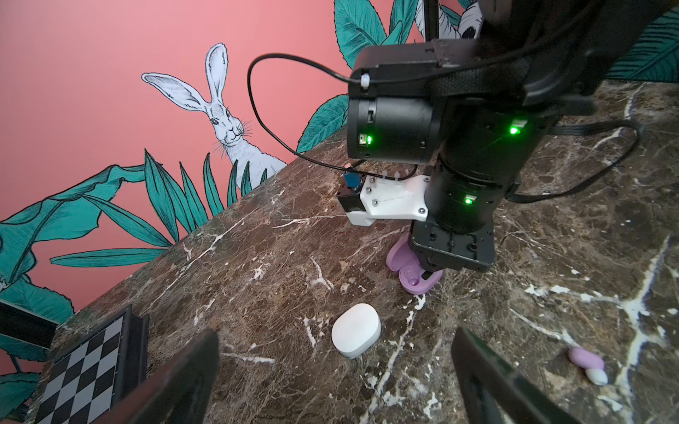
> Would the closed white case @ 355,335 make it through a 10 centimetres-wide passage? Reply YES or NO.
YES
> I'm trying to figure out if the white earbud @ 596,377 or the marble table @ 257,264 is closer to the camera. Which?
Going with the white earbud.
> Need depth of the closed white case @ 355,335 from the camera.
Estimated at 26.8 centimetres.
